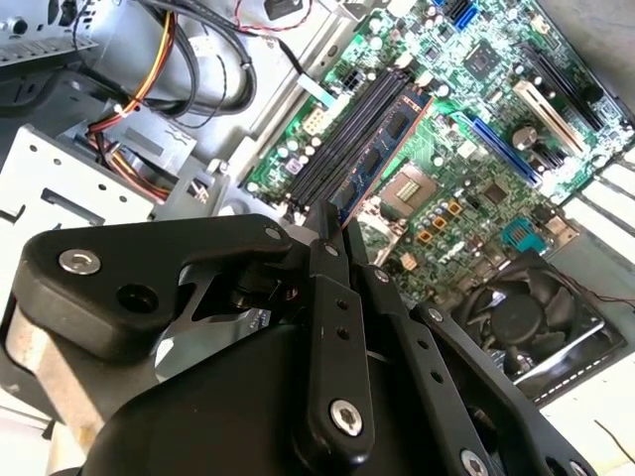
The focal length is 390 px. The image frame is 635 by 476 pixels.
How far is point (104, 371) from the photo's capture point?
6.4 centimetres

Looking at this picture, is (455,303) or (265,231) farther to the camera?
(455,303)

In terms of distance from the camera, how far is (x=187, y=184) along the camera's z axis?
28.9cm

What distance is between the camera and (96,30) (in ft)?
0.92

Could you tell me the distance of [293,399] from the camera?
2.69 inches

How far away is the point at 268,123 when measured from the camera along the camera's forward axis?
0.32 metres

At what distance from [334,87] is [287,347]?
0.851 feet

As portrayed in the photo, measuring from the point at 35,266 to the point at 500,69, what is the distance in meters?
0.33

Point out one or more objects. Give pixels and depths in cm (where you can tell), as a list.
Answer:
- fan [526, 317]: 30.0 cm
- ram [386, 144]

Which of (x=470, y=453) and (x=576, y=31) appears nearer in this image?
(x=470, y=453)

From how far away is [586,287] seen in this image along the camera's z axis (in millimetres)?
305

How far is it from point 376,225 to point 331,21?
17.1 centimetres

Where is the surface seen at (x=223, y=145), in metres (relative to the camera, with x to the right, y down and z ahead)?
(-0.079, -0.078, 0.333)

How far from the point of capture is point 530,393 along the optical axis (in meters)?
0.28

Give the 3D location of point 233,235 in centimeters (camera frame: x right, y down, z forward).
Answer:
(-2.1, 0.0, 10.1)

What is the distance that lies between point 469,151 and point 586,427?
50.5cm

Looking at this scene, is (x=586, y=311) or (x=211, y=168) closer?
(x=586, y=311)

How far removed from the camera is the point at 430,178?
343 millimetres
